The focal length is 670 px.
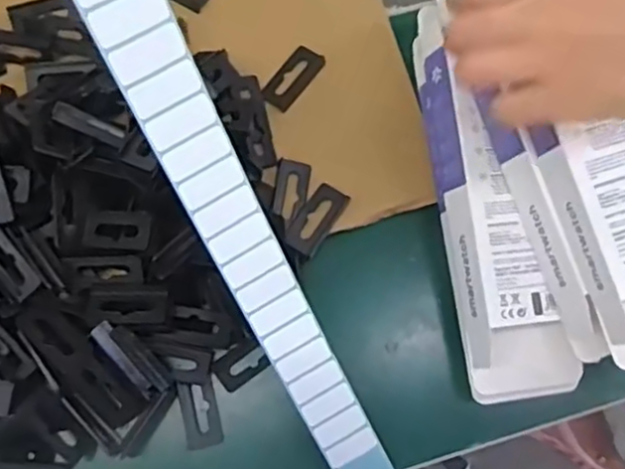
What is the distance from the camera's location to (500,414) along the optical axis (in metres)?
0.421

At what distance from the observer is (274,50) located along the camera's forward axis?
1.521 feet

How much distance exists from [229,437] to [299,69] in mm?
299

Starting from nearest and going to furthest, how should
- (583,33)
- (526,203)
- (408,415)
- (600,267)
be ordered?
(583,33)
(600,267)
(526,203)
(408,415)

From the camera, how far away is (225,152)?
0.309 meters

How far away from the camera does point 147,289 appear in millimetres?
407

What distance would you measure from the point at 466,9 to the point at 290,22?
186 millimetres

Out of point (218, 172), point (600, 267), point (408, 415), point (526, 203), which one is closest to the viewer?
point (218, 172)

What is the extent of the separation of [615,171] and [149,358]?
28.4 cm

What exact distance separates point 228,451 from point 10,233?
0.837 feet

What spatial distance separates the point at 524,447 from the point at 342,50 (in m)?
0.875

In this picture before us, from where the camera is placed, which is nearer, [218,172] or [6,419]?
[218,172]

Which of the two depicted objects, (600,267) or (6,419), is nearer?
(600,267)

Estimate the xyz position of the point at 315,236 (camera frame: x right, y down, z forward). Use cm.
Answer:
(0.2, 0.2, 43.3)

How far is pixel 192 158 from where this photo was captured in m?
0.303

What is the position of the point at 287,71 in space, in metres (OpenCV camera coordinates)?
(-0.017, -0.112, 0.460)

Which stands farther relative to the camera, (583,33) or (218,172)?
(218,172)

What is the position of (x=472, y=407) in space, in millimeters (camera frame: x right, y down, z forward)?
(102, 110, 423)

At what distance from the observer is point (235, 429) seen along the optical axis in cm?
54.7

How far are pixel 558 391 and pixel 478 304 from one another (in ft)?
0.279

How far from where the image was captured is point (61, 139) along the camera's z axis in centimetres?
39.6

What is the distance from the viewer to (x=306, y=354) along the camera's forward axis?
1.223 feet

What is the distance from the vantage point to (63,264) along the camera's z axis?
40.8 cm
